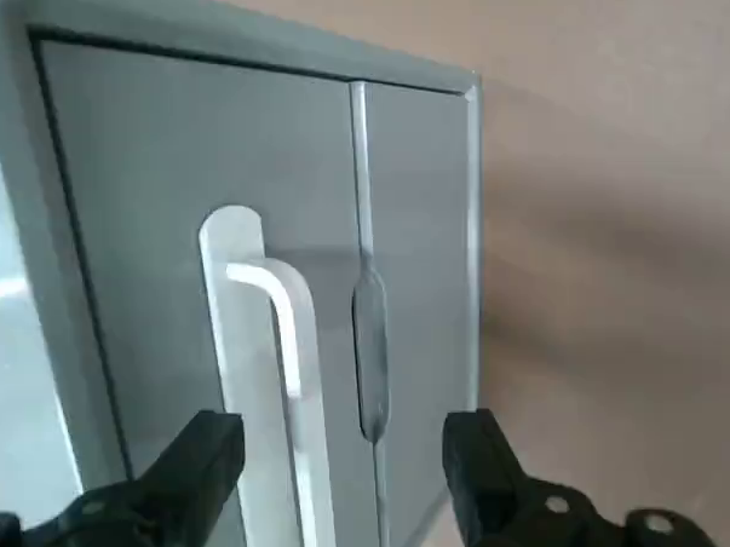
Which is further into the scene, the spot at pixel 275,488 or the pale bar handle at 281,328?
The spot at pixel 275,488
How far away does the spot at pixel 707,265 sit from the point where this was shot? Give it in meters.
0.308 metres
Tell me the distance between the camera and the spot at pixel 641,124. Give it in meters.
0.309 metres
